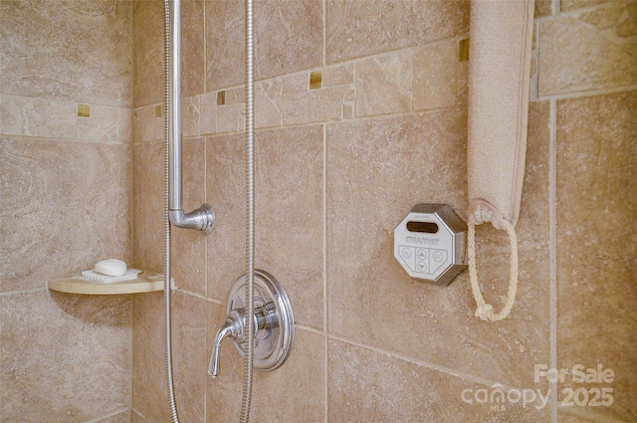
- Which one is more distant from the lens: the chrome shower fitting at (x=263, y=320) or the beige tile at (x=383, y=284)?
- the chrome shower fitting
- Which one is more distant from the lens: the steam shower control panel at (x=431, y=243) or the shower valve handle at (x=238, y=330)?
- the shower valve handle
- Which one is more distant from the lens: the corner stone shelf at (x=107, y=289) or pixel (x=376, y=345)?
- the corner stone shelf at (x=107, y=289)
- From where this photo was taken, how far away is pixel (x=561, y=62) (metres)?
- around 0.724 metres
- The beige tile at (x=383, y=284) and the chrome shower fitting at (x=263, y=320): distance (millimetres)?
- around 253 millimetres
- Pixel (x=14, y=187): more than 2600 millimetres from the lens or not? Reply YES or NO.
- NO
